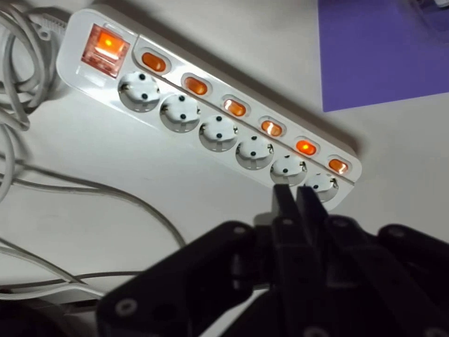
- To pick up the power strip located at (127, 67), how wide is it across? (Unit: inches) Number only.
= 3.0
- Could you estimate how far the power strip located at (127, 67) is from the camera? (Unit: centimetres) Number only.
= 30.4
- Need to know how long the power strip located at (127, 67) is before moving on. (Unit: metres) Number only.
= 0.312
